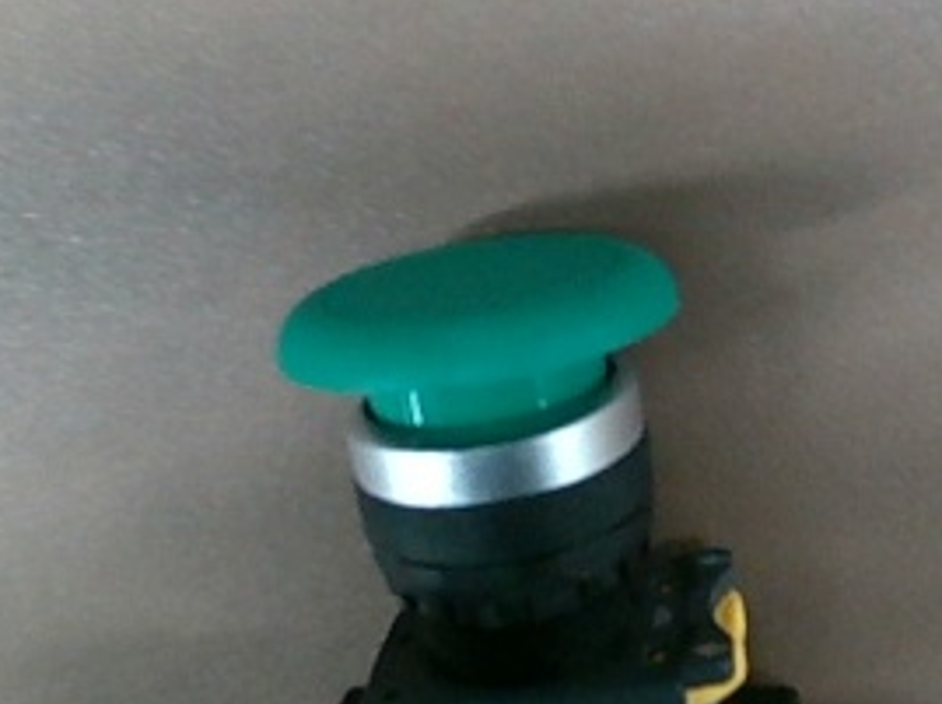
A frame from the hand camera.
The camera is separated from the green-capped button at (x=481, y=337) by 13 centimetres.
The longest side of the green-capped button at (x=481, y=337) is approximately 4 centimetres.
